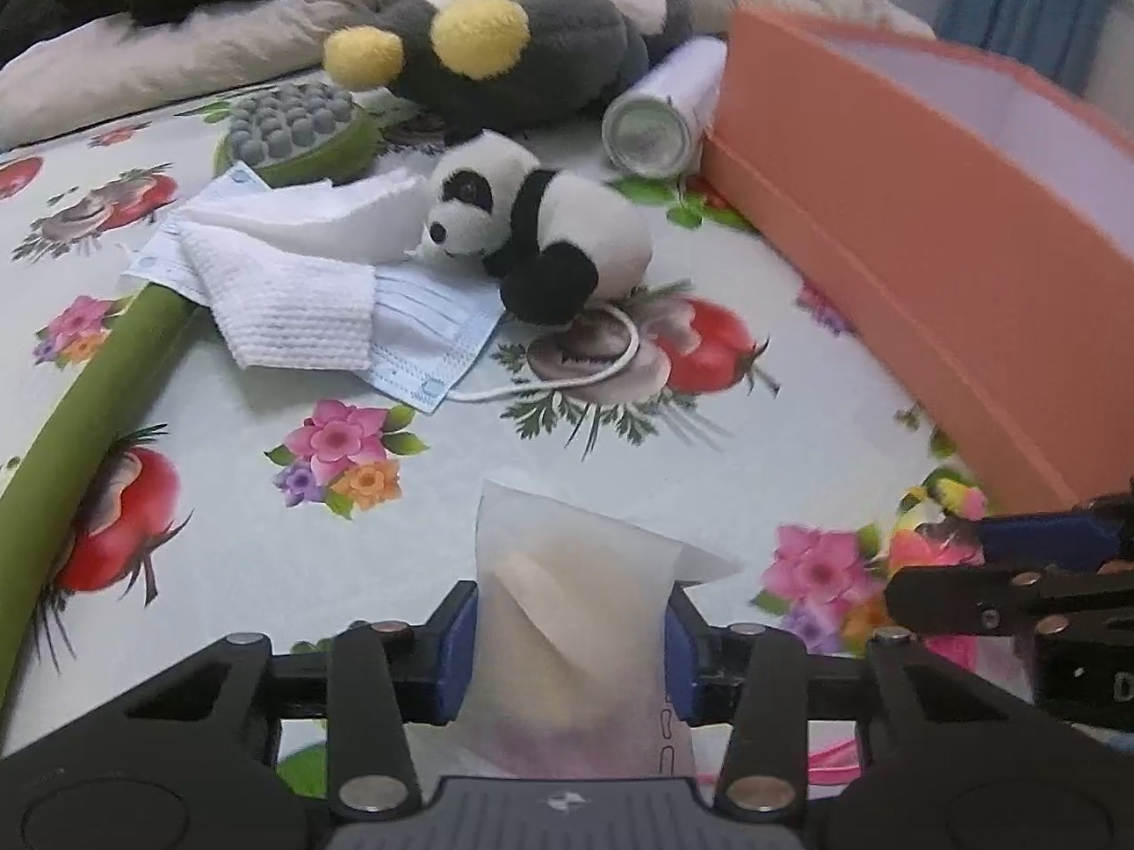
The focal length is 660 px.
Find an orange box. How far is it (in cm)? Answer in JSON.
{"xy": [1071, 307], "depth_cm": 18.3}
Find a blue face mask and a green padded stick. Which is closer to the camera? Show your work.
Blue face mask: pixel (431, 323), depth ≈ 26.4 cm
Green padded stick: pixel (36, 498), depth ≈ 17.6 cm
Compare the depths: 17.6 < 26.4
Closer: green padded stick
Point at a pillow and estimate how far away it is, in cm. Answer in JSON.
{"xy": [104, 69], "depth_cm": 42.3}
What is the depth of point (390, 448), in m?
0.24
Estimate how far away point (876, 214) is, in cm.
26.9
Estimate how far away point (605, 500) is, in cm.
22.8
